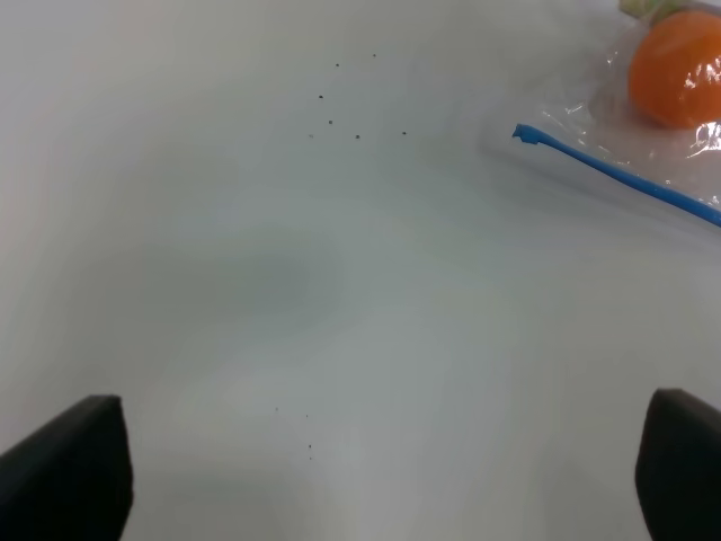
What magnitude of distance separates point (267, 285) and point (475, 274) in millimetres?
116

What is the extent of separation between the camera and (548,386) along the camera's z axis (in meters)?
0.342

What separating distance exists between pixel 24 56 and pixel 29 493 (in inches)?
18.57

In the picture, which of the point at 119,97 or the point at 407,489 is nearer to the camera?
the point at 407,489

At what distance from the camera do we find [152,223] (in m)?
0.398

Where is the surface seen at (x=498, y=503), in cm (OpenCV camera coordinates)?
(5.8, 10.1, 30.5)

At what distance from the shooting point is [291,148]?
0.439 metres

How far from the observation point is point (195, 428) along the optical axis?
32.4cm

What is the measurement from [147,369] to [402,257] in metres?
0.150

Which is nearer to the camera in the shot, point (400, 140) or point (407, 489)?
point (407, 489)

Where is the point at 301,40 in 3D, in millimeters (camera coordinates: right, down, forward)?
(-48, -173, 505)

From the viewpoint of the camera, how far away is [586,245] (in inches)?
15.70

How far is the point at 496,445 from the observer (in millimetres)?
322

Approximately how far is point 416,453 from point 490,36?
336 mm

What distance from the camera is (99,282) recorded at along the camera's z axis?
37.3cm

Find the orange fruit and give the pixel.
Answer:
(679, 65)

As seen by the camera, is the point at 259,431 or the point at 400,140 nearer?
the point at 259,431

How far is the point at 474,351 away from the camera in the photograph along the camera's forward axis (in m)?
0.353
